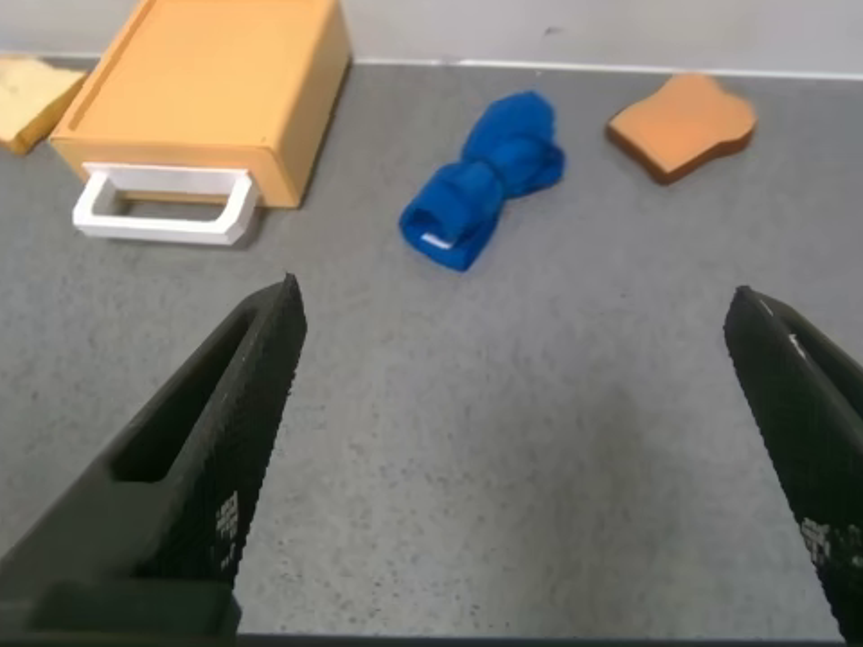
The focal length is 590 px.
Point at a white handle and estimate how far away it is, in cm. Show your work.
Position in the image: (112, 178)
Opposite edges: (78, 199), (254, 208)
Size in the image = sqrt((254 - 78)^2 + (208 - 199)^2) = 176 px
Real size ≈ 15.1 cm
Distance = focal length * real size / size in the image = 590 * 15.1 / 176 = 50.6 cm
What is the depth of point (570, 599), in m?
0.357
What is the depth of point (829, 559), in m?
0.084
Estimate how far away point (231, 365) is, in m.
0.094
